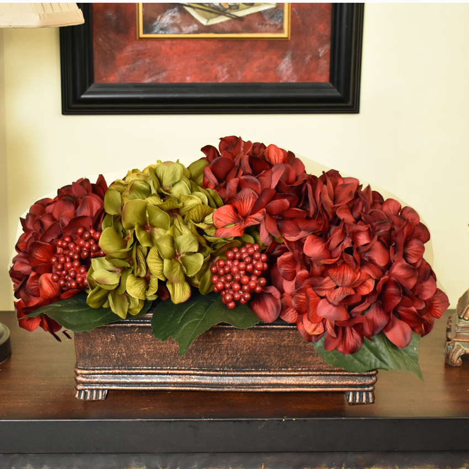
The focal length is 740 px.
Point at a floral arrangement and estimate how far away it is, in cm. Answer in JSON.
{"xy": [232, 255], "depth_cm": 84.8}
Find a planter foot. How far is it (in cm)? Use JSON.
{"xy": [91, 394], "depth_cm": 91.6}
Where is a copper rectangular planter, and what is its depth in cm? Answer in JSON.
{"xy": [207, 362], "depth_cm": 90.8}
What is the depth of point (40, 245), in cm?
87.5
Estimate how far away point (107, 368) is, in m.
0.909
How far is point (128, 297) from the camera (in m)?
0.867
